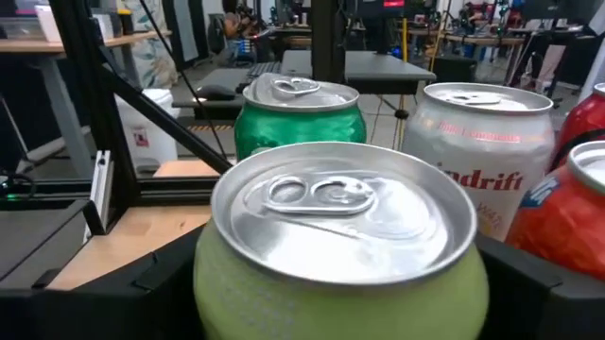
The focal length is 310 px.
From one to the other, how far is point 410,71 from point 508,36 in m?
4.031

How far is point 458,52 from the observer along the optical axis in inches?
170.48

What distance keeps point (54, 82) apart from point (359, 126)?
2421 mm

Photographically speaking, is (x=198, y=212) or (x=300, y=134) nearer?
(x=300, y=134)

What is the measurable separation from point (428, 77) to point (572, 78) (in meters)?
4.226

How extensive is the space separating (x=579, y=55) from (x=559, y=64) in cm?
33.4

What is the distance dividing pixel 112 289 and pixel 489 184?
0.141 meters

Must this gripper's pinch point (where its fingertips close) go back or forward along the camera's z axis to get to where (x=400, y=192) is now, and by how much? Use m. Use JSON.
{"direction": "back", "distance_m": 0.038}

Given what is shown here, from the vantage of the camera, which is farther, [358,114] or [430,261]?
[358,114]

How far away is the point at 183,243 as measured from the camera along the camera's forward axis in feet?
0.261

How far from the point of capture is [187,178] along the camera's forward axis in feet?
1.831

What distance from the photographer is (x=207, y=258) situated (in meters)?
0.062

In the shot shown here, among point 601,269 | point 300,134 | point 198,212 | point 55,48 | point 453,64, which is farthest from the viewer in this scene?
point 453,64

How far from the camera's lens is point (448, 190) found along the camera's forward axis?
0.072 m

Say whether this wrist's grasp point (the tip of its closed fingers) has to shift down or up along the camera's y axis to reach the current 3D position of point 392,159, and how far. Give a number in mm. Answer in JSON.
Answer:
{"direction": "up", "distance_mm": 22}

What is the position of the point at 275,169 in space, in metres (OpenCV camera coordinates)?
(-0.006, -0.001, 0.077)

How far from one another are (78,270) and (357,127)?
203 mm

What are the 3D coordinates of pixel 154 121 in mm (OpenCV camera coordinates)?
(-223, -78, 465)

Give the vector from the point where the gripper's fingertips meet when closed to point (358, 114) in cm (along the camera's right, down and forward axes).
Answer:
(1.5, -4.4, 2.7)

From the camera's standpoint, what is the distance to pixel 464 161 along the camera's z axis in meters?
0.131

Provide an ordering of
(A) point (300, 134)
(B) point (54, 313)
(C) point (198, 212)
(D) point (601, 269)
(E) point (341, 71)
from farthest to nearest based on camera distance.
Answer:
1. (C) point (198, 212)
2. (E) point (341, 71)
3. (A) point (300, 134)
4. (D) point (601, 269)
5. (B) point (54, 313)

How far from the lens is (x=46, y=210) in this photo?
0.534 metres

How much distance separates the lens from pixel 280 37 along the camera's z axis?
3077mm

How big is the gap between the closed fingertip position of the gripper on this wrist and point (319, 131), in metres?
0.039

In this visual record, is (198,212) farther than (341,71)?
Yes

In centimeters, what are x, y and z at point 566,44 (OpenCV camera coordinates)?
(305.8, -146.5, 348.0)

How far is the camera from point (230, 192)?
0.071 meters
